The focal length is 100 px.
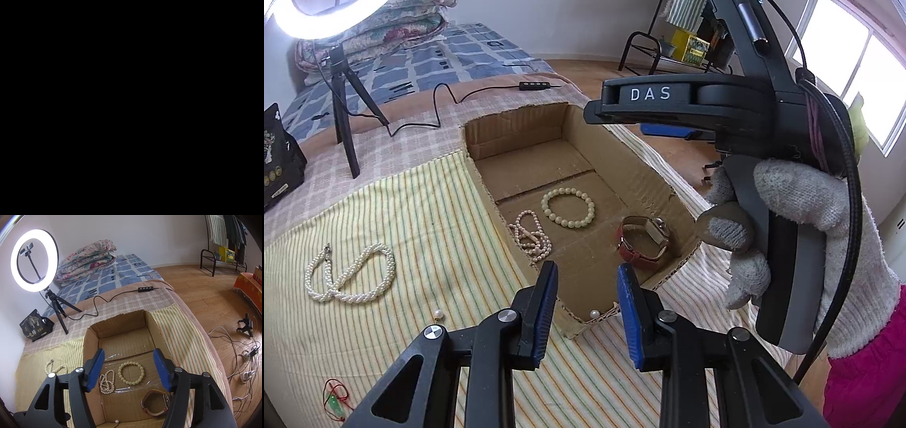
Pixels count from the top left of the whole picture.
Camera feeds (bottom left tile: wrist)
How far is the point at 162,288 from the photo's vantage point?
1.273 ft

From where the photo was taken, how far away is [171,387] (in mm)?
60

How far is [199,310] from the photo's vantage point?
0.68 m

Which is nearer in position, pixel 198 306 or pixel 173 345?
pixel 173 345

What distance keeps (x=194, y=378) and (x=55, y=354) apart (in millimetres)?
433

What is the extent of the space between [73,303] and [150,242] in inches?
53.54

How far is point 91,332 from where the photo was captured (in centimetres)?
26.4

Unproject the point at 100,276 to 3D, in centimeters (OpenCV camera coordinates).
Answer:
(-24.6, -40.7, 77.3)

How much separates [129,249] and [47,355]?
153.0 cm

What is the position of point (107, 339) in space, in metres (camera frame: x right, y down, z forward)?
(-0.065, 0.046, 0.289)

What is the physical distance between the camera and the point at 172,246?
112.1 centimetres

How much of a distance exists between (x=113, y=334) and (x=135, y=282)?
328 mm

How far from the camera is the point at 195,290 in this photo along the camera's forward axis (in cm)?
85.4

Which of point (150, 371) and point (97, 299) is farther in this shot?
point (97, 299)

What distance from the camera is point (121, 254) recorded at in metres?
1.22

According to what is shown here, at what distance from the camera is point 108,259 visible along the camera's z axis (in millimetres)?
867

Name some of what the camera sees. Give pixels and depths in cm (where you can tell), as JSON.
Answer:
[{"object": "tripod", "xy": [55, 303], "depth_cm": 33.0}, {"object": "open cardboard box", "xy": [92, 336], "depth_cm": 26.4}, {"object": "red-strap watch", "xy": [155, 405], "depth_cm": 15.0}, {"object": "small pearl strand", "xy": [107, 382]}, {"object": "white pearl necklace", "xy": [61, 367]}, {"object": "single pearl", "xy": [116, 421]}]
